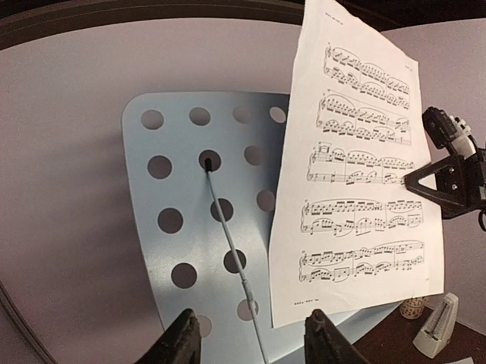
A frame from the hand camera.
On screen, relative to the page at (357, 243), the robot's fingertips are lower.
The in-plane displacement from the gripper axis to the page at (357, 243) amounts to 10.3 centimeters to the right and 5.7 centimeters down.
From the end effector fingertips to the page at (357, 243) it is 17.4 centimeters.
